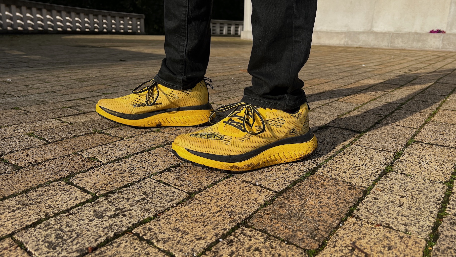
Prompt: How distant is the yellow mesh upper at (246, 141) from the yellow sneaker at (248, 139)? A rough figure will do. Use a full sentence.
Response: Measured point to point, the yellow sneaker at (248, 139) and the yellow mesh upper at (246, 141) are 6 millimeters apart.

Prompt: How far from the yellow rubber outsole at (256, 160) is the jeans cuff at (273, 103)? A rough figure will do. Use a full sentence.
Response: Going straight from the jeans cuff at (273, 103) to the yellow rubber outsole at (256, 160) covers 115 millimeters.

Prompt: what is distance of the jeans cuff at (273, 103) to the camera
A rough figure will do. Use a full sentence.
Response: From the viewpoint of this photo, the jeans cuff at (273, 103) is 895 millimeters away.

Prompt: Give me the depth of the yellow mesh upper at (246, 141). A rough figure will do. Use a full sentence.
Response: The camera sees the yellow mesh upper at (246, 141) at a depth of 880 millimeters.

